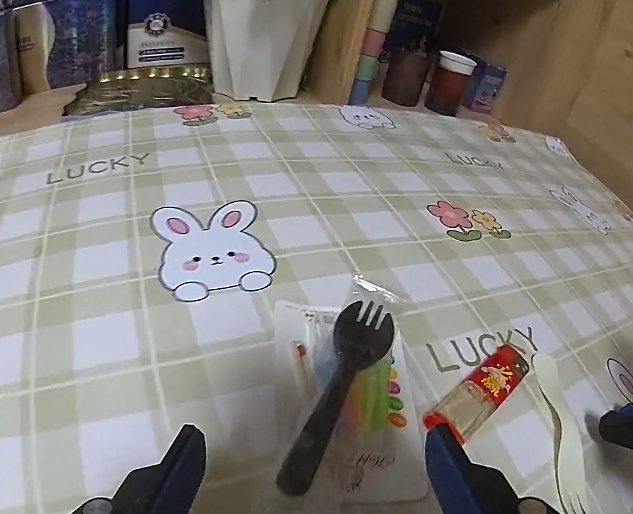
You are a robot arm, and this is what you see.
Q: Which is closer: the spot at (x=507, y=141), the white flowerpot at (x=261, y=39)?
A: white flowerpot at (x=261, y=39)
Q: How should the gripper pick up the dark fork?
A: Close the jaws gently across the middle of its handle and lift it straight up.
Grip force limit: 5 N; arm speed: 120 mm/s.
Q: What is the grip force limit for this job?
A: The grip force limit is 5 N.
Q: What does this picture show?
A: A gripper is poised over a table with a checked, rabbit-patterned cover, on which lie a dark fork, a packet with a colourful card, a small red-and-clear item and a pale fork, with various containers at the back.
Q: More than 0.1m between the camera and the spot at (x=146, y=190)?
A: Yes
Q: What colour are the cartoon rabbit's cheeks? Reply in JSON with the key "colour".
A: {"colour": "pink"}
